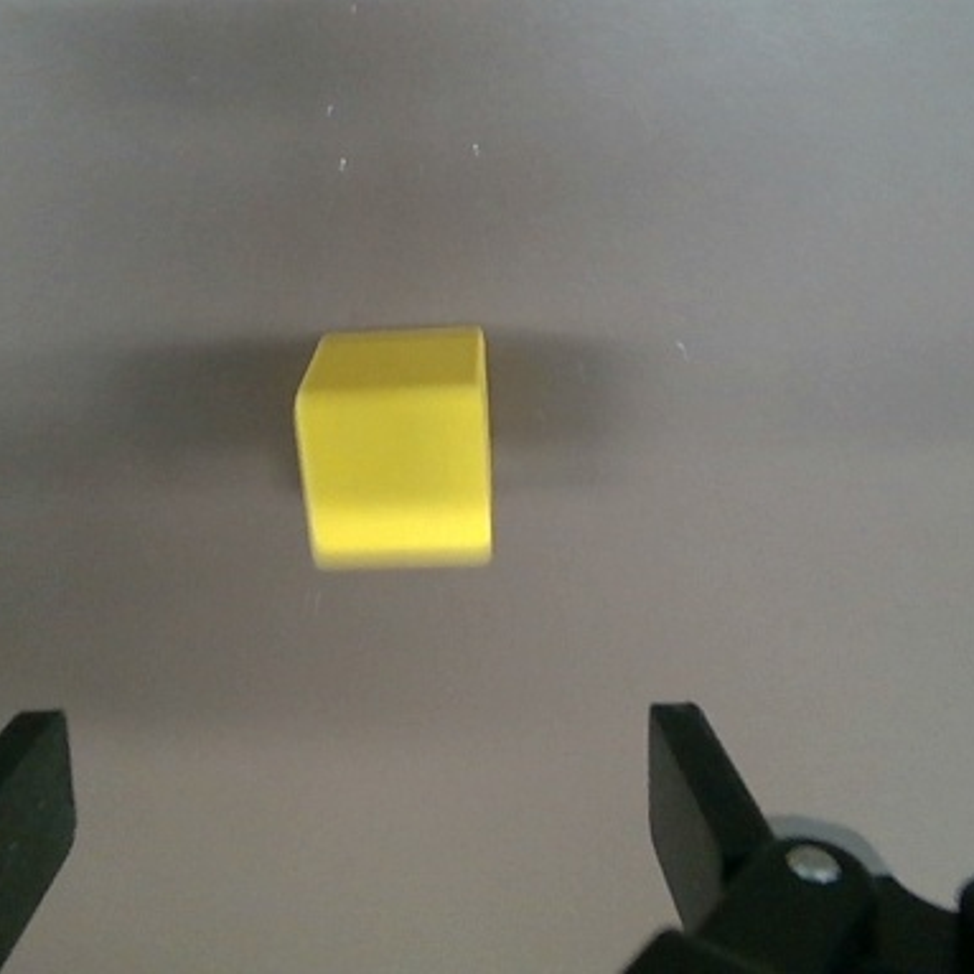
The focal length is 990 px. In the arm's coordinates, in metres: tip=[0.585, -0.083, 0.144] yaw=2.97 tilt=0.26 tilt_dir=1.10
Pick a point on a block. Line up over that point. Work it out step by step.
Block: pixel (397, 448)
Spot straight below the gripper: (412, 444)
Gap right in the image ~ -0.005 m
Gap up in the image ~ -0.001 m
Image right, in the arm's axes = (cos(yaw), sin(yaw)) = (cos(2.97), sin(2.97)) = (-0.985, 0.171)
Image up, in the arm's axes = (-sin(yaw), cos(yaw)) = (-0.171, -0.985)
Move = gap right * image right + gap up * image up = -0.005 * (-0.985, 0.171) + (-0.001) * (-0.171, -0.985) = (0.005, 0.000) m
Goal = tip + move = (0.585, -0.083) + (0.005, 0.000) = (0.590, -0.083) m
Length of the move = sqrt(0.005**2 + 0.000**2) = 0.005 m
Already lined up (within 0.02 m)? 0.005 < 0.02, so yes
